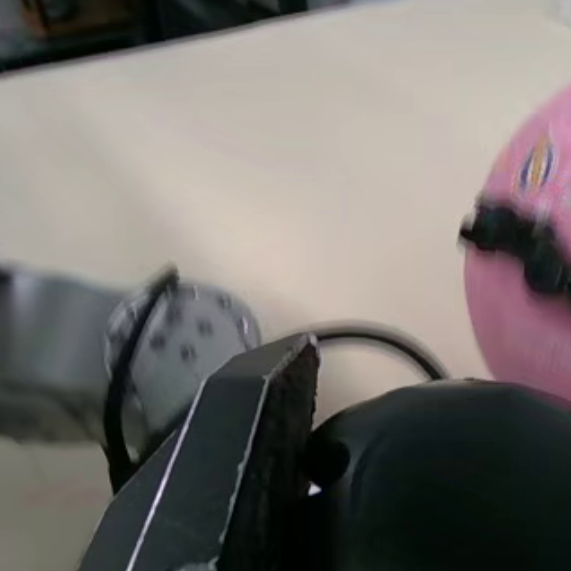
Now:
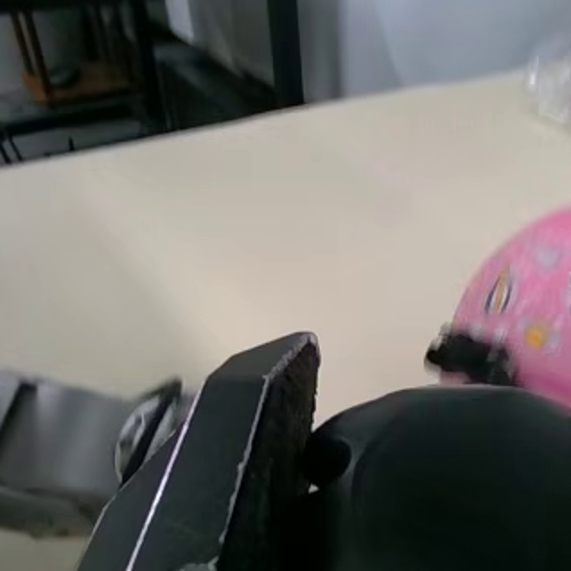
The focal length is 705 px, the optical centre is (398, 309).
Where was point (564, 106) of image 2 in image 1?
out of view
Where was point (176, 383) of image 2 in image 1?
[171, 273]
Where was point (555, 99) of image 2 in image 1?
out of view
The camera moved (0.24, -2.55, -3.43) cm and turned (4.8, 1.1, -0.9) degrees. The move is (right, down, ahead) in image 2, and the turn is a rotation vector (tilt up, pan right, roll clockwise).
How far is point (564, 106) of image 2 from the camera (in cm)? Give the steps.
Match in image 1: out of view, so can't triangulate
Depth ≈ 77.8 cm
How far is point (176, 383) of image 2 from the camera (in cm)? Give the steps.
Match in image 1: (171, 273)
Lens distortion: small
Without the rotation = (171, 273) rotated by (-4.8, -1.1, 0.9) degrees = (156, 328)
Disparity in y = 328 - 383 = -55 px
Pixels from centre = 328 - 309 = 19 px
Depth = (focal length · move down - pixels from centre · move ahead) / disparity = (705 · (-2.55) - 19 · (-3.43)) / (-55) = (-1797.75 - (-65.17)) / (-55) = -1732.58 / (-55) = 31.5 cm
